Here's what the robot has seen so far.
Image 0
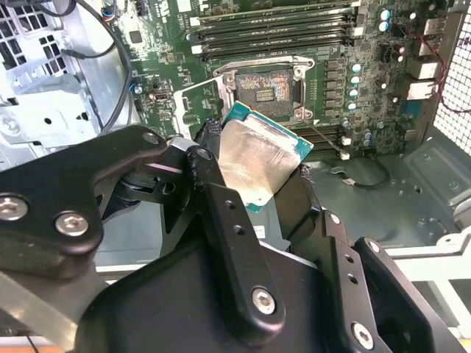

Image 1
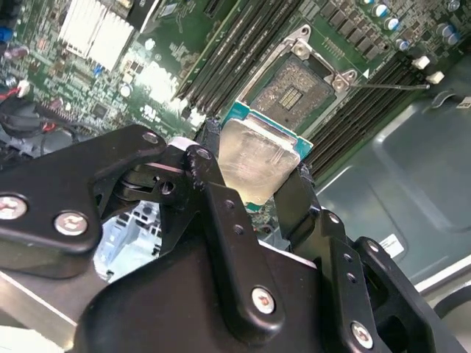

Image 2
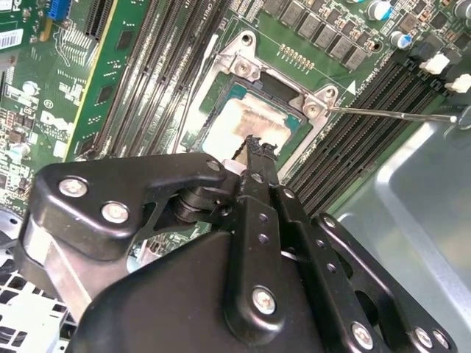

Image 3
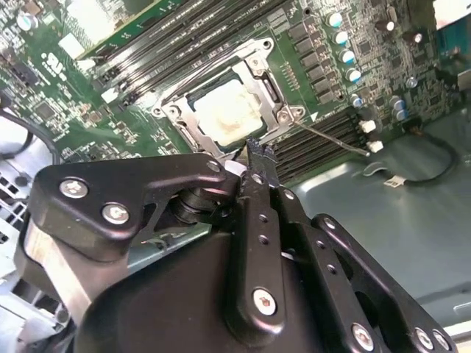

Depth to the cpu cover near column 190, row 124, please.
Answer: Approximately 22.3 cm
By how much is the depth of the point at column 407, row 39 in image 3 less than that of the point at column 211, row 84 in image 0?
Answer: 11.4 cm
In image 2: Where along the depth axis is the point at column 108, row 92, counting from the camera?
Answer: Approximately 15.0 cm
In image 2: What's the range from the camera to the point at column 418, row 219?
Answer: Approximately 15.9 cm
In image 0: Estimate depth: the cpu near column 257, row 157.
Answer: Approximately 14.4 cm
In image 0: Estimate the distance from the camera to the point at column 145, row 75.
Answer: Approximately 30.4 cm
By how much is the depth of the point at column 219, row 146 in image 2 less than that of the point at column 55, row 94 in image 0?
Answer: 5.6 cm
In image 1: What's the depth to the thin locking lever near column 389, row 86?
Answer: Approximately 25.0 cm
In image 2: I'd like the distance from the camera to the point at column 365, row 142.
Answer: Approximately 18.3 cm
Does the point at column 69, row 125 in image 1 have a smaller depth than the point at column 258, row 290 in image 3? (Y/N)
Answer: N
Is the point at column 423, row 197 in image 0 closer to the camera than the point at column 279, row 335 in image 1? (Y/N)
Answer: N
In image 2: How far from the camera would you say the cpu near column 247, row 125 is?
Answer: Approximately 17.0 cm
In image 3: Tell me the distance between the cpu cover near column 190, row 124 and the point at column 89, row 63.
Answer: Approximately 7.7 cm
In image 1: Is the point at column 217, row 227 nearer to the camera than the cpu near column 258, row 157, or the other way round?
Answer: The point at column 217, row 227
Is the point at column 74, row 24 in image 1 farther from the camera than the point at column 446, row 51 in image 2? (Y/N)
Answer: Y
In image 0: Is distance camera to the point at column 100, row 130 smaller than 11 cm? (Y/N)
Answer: N
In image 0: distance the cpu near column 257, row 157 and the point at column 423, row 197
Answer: Approximately 20.7 cm
